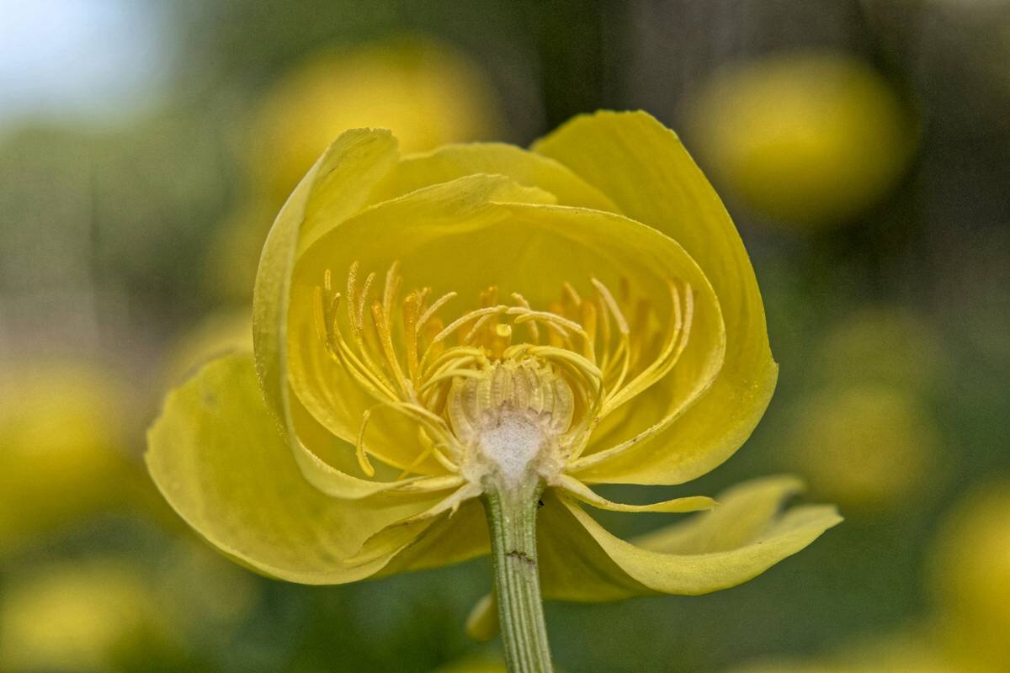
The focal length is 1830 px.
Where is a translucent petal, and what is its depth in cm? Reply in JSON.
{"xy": [721, 257], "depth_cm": 11.5}
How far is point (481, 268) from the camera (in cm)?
12.6
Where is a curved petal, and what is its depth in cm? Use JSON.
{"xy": [468, 263], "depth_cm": 12.5}
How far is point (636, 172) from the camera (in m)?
0.12
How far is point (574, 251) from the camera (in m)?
0.12
